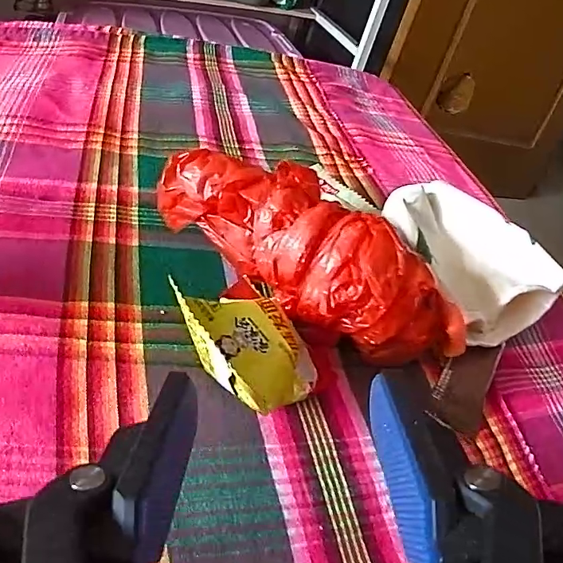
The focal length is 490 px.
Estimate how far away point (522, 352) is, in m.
0.224
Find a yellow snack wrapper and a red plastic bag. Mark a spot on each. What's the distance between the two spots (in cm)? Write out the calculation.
Yellow snack wrapper: at (255, 354), depth ≈ 15.0 cm
Red plastic bag: at (338, 267), depth ≈ 16.3 cm
Gap across the image ≈ 3.8 cm
Depth gap = 16.3 - 15.0 = 1.3 cm
Straight-line distance = √(gap across the image² + depth gap²) = √(3.8² + 1.3²) = 4.0 cm
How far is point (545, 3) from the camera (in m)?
1.024
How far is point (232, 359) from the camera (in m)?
0.146
